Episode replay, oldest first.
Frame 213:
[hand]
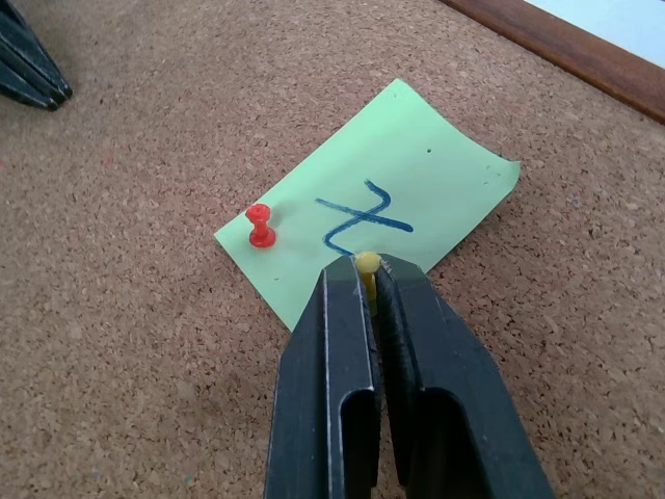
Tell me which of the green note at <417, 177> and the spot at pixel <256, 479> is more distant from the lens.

The green note at <417, 177>

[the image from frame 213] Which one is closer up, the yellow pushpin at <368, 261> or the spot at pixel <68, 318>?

The yellow pushpin at <368, 261>

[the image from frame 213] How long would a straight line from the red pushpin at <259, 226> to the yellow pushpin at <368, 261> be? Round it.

3 centimeters

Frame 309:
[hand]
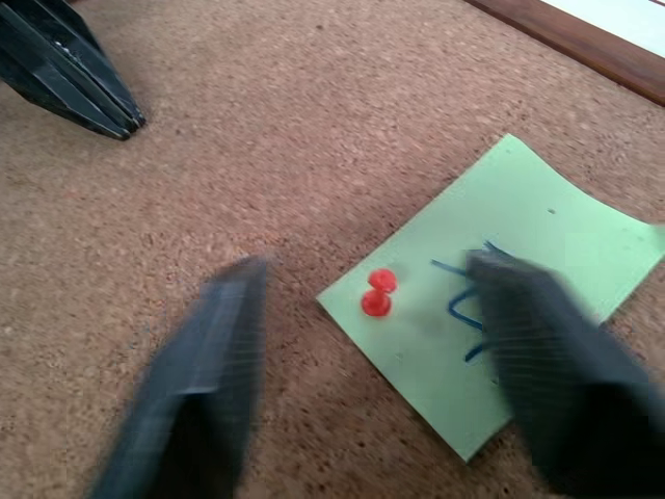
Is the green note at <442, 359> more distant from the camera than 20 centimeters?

No

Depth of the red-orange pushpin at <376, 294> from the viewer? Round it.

10 centimeters

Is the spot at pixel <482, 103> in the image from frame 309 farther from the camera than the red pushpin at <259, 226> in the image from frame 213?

Yes

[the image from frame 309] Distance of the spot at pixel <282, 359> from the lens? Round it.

10 centimeters

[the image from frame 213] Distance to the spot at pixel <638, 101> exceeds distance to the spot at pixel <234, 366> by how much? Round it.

2 centimeters

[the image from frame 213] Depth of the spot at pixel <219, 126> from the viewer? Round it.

14 centimeters

